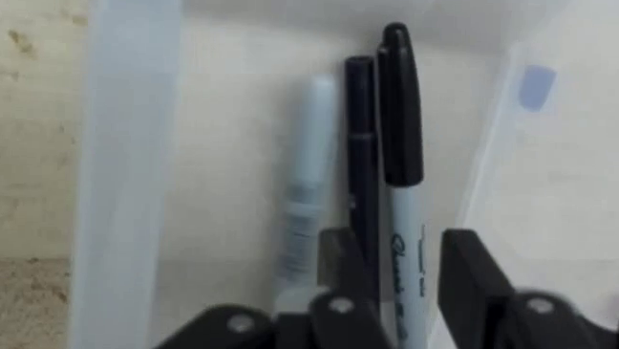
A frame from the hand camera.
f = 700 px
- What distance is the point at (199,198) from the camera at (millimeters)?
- 230 mm.
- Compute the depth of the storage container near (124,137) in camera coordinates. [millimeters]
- 216 mm.
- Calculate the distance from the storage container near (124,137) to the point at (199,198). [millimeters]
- 32 mm.
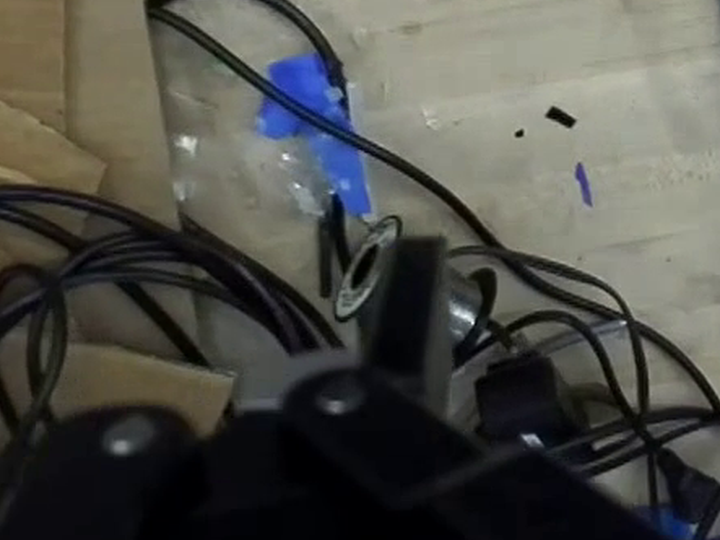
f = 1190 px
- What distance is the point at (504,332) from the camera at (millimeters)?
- 580 mm.
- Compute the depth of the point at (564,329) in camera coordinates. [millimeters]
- 594 mm.
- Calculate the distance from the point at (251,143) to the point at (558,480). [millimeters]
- 459 mm.
